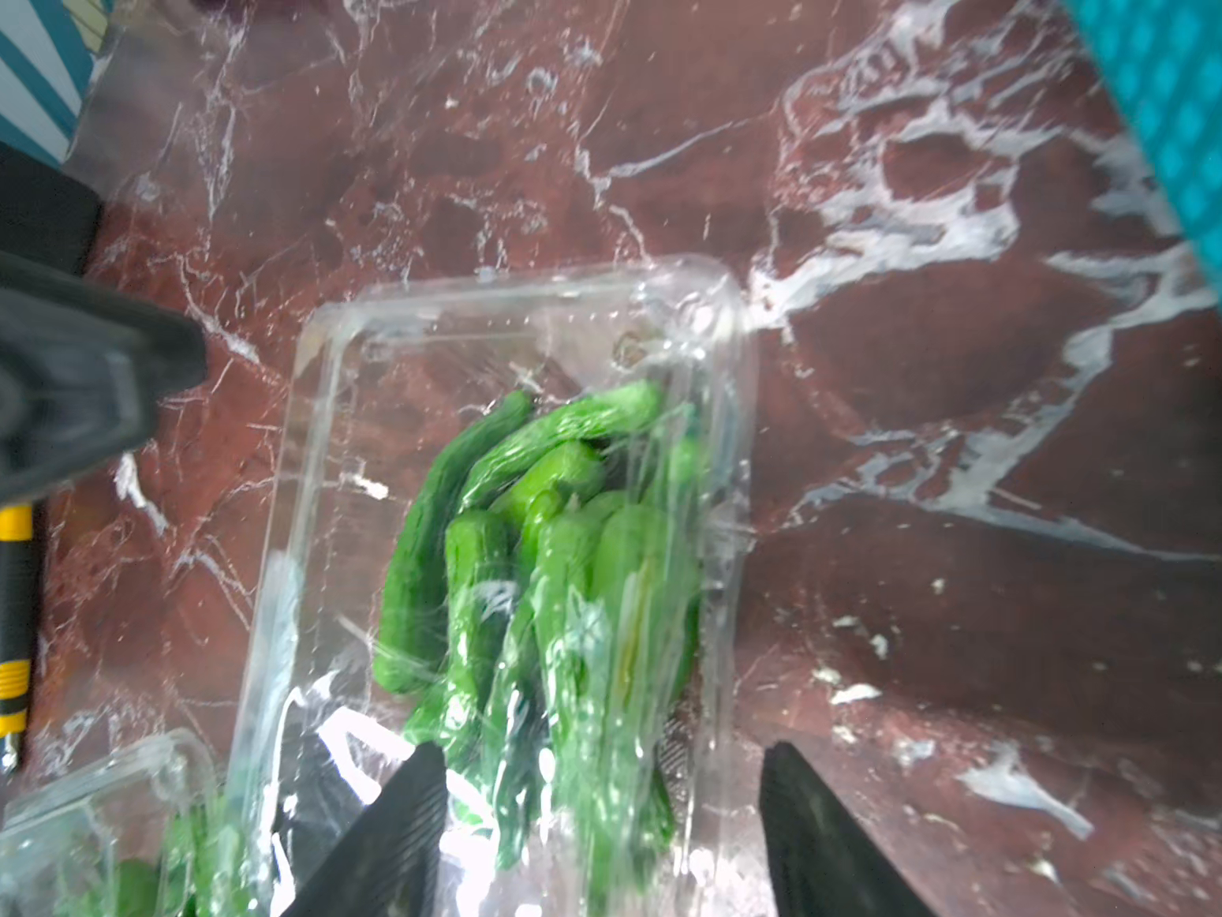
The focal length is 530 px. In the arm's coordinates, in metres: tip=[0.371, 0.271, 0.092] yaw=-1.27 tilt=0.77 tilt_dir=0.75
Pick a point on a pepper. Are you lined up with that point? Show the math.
Pepper: at (415, 554)
Spot straight below the gripper: (697, 696)
Error right in the picture ≈ -0.078 m
Error up in the picture ≈ 0.040 m
Picture right, in the arm's axes = (cos(yaw), sin(yaw)) = (cos(-1.27), sin(-1.27)) = (0.296, -0.955)
Picture up, in the arm's axes = (-sin(yaw), cos(yaw)) = (0.955, 0.296)
Move = error right × picture right + error up × picture up = -0.078 × (0.296, -0.955) + 0.040 × (0.955, 0.296) = (0.015, 0.086) m
Goal = tip + move = (0.371, 0.271) + (0.015, 0.086) = (0.386, 0.357) m
Distance to move = √(0.015² + 0.086²) = 0.087 m
Lined up (within 0.02 m)? 0.087 ≥ 0.02, so no
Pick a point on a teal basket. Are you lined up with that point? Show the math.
Teal basket: at (1220, 120)
Spot straight below the gripper: (697, 696)
Error right in the picture ≈ 0.117 m
Error up in the picture ≈ 0.113 m
Picture right, in the arm's axes = (cos(yaw), sin(yaw)) = (cos(-1.27), sin(-1.27)) = (0.296, -0.955)
Picture up, in the arm's axes = (-sin(yaw), cos(yaw)) = (0.955, 0.296)
Move = error right × picture right + error up × picture up = 0.117 × (0.296, -0.955) + 0.113 × (0.955, 0.296) = (0.143, -0.078) m
Goal = tip + move = (0.371, 0.271) + (0.143, -0.078) = (0.514, 0.193) m
Distance to move = √(0.143² + (-0.078)²) = 0.163 m
Lined up (within 0.02 m)? 0.163 ≥ 0.02, so no
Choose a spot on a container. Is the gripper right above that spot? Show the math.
Container: at (415, 357)
Spot straight below the gripper: (697, 696)
Error right in the picture ≈ -0.119 m
Error up in the picture ≈ 0.123 m
Picture right, in the arm's axes = (cos(yaw), sin(yaw)) = (cos(-1.27), sin(-1.27)) = (0.296, -0.955)
Picture up, in the arm's axes = (-sin(yaw), cos(yaw)) = (0.955, 0.296)
Move = error right × picture right + error up × picture up = -0.119 × (0.296, -0.955) + 0.123 × (0.955, 0.296) = (0.082, 0.150) m
Goal = tip + move = (0.371, 0.271) + (0.082, 0.150) = (0.453, 0.421) m
Distance to move = √(0.082² + 0.150²) = 0.171 m
Lined up (within 0.02 m)? 0.171 ≥ 0.02, so no
